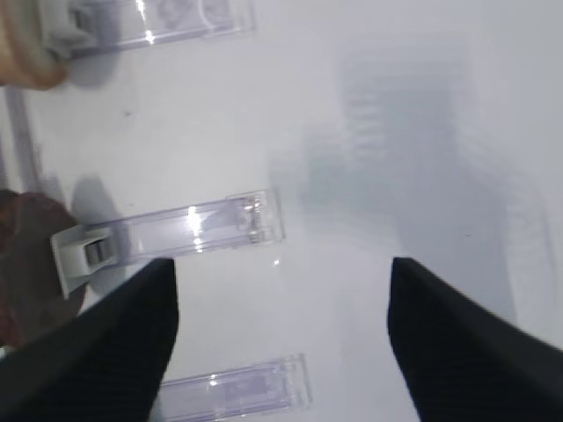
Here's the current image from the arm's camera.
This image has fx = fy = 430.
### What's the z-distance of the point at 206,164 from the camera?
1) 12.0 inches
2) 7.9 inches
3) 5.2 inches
1

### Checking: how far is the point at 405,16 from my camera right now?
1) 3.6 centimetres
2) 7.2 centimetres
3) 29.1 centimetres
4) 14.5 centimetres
3

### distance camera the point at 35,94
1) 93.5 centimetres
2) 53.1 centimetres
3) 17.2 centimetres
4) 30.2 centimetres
4

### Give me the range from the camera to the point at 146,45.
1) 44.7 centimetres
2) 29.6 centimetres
2

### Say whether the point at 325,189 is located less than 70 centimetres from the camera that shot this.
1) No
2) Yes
2

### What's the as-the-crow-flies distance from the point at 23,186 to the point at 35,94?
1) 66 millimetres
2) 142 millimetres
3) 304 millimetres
1

